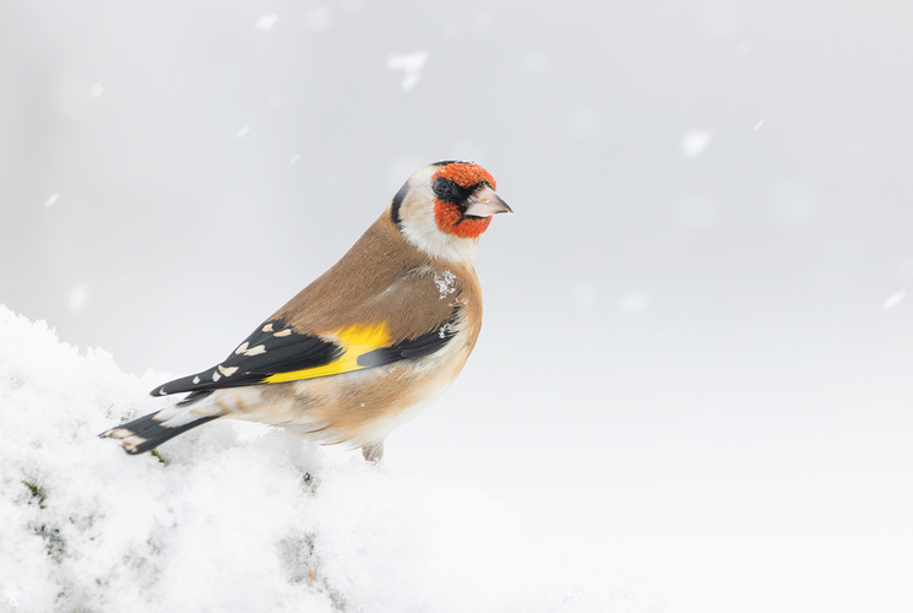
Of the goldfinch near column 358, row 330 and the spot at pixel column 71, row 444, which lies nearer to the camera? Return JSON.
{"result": "spot at pixel column 71, row 444"}
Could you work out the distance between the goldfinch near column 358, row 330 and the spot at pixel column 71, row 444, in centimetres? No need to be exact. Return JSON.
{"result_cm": 7}
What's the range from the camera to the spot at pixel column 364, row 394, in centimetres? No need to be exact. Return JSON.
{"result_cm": 26}
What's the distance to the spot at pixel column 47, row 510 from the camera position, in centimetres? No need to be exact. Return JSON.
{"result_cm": 22}
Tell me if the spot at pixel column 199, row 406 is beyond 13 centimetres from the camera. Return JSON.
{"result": true}
